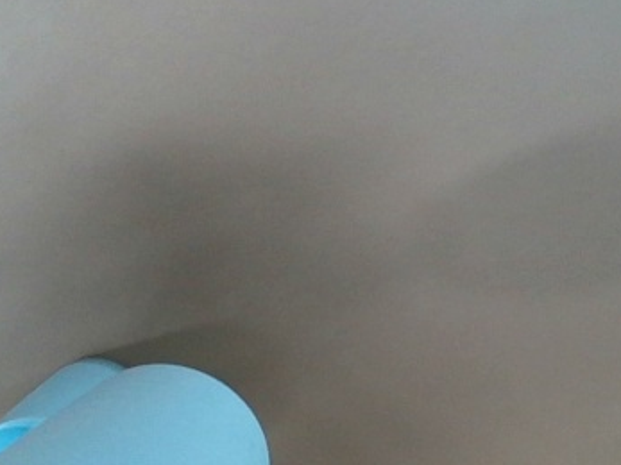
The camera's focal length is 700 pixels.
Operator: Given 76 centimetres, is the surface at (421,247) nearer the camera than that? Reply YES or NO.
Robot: YES
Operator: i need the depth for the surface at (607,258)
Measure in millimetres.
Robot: 349 millimetres
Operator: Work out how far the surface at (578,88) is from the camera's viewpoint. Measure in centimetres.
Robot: 32.6 centimetres
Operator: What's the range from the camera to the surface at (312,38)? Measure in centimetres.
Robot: 32.7 centimetres
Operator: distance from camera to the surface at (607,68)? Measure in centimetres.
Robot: 32.3 centimetres
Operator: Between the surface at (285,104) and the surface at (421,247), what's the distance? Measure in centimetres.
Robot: 9.8 centimetres
